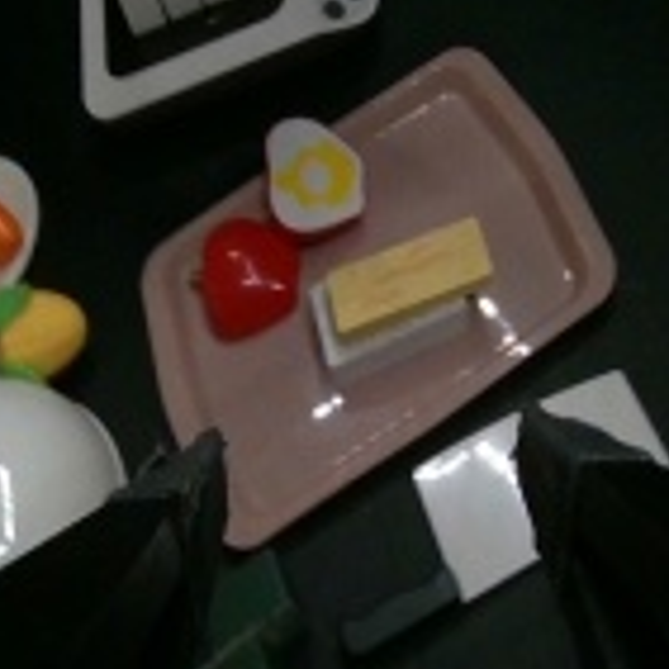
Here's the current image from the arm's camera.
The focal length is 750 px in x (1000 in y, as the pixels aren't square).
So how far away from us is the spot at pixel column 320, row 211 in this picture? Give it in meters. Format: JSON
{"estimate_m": 0.397}
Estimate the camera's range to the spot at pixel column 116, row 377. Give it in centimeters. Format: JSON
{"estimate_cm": 40.5}
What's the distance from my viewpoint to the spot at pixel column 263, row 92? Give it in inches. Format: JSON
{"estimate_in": 18.5}
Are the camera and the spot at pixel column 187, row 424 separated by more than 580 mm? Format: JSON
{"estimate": false}
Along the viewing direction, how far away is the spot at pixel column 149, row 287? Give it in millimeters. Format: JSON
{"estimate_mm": 413}
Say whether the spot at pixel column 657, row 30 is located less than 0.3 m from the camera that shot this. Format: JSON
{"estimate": false}
